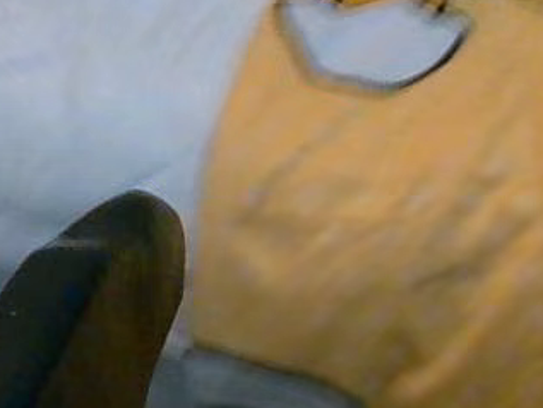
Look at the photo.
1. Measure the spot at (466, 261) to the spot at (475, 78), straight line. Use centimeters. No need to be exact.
approximately 14 centimeters
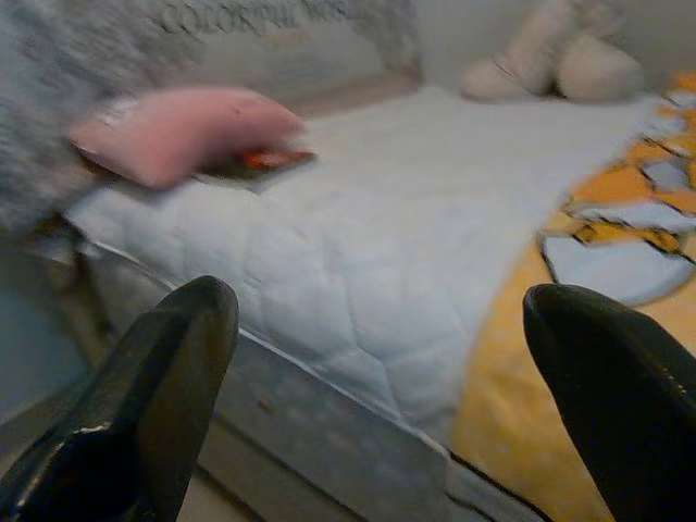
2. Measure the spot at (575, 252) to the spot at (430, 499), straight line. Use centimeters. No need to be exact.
approximately 30 centimeters
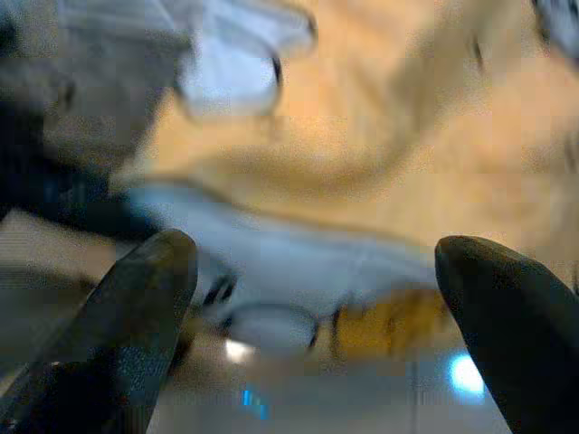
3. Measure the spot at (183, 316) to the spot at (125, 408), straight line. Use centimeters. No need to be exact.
approximately 3 centimeters
